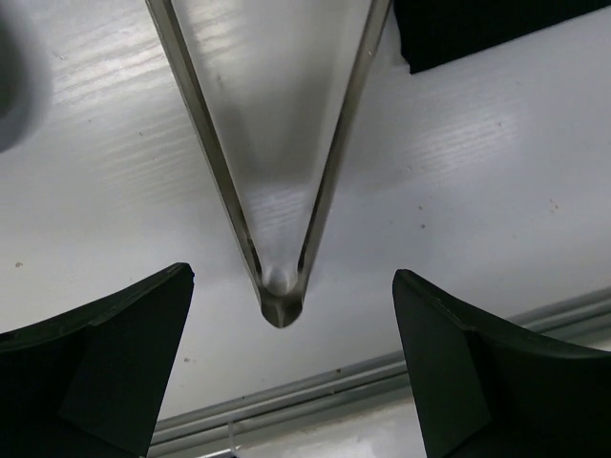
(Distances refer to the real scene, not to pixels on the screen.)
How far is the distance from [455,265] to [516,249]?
35 millimetres

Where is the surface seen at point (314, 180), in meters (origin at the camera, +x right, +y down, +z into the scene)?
(0.004, -0.025, 0.179)

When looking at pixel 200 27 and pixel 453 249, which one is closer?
pixel 200 27

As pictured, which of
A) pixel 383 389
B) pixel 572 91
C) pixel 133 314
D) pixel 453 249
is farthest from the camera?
pixel 383 389

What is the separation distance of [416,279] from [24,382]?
10.8cm

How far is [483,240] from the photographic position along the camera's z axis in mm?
204

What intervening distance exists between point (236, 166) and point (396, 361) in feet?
0.54

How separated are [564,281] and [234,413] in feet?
0.76

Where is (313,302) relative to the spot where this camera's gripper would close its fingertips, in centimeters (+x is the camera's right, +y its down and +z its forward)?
(1.1, 2.4, 6.6)

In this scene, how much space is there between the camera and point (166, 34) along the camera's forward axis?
14.4cm

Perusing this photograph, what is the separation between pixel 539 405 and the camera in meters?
0.06

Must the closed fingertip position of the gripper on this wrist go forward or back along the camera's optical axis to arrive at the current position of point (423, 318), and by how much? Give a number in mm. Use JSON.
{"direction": "back", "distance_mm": 38}

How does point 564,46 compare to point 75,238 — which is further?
point 75,238

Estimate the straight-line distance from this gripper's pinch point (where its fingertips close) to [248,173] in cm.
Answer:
5.4

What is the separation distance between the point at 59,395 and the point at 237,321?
0.483ft

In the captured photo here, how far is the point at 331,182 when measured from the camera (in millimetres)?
179

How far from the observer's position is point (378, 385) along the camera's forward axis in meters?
0.26

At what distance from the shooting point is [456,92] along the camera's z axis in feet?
0.54

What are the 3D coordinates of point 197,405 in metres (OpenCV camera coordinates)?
(-0.073, 0.116, 0.251)

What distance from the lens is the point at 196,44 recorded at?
146 mm

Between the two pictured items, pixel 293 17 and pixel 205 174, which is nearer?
pixel 293 17

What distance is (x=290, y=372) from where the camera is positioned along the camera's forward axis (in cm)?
24.3

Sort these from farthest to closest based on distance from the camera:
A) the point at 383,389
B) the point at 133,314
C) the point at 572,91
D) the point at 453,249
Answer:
the point at 383,389
the point at 453,249
the point at 572,91
the point at 133,314

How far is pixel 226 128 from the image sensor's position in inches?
6.42

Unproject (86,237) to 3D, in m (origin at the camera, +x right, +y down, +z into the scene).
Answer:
(-0.108, 0.002, 0.183)

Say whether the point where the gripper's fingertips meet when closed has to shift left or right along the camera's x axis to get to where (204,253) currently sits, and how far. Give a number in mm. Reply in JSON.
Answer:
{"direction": "left", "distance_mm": 46}

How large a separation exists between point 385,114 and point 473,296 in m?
0.13
